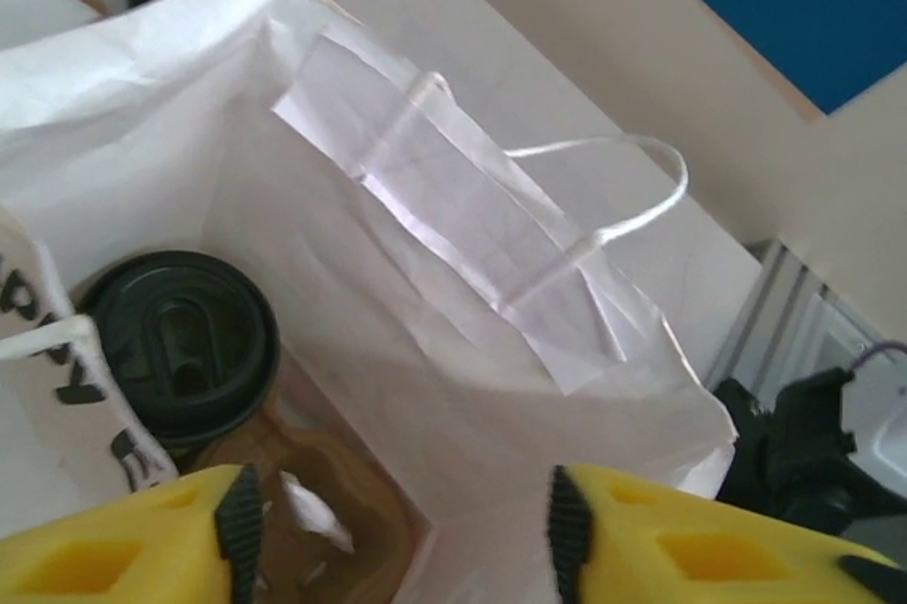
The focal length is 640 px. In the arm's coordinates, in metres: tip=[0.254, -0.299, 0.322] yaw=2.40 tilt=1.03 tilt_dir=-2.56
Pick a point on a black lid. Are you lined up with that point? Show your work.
Black lid: at (186, 324)
Where the gripper would land if lowered straight down: (191, 594)
Offset right in the picture ~ -0.030 m
Offset up in the picture ~ 0.097 m
Picture right, in the arm's axes = (cos(yaw), sin(yaw)) = (cos(2.40), sin(2.40)) = (-0.737, 0.675)
Picture up, in the arm's axes = (-sin(yaw), cos(yaw)) = (-0.675, -0.737)
Move = offset right * picture right + offset up * picture up = -0.030 * (-0.737, 0.675) + 0.097 * (-0.675, -0.737) = (-0.043, -0.092) m
Goal = tip + move = (0.254, -0.299) + (-0.043, -0.092) = (0.211, -0.391) m
Distance to move = sqrt((-0.043)**2 + (-0.092)**2) = 0.102 m
Lined up (within 0.02 m)? 0.102 >= 0.02, so no
